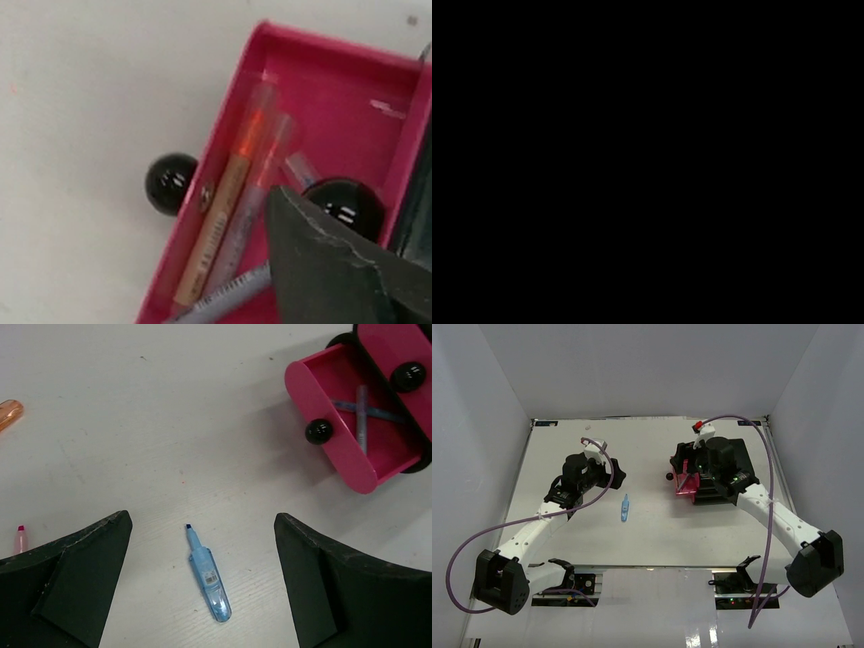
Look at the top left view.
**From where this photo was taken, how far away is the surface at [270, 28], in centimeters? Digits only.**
28.0

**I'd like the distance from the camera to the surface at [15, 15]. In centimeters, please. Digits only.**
41.1

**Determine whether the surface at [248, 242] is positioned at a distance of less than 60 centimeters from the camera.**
yep

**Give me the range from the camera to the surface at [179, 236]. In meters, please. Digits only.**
0.266

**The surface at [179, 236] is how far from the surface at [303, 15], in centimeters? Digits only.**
19.1

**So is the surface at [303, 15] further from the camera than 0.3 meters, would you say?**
yep

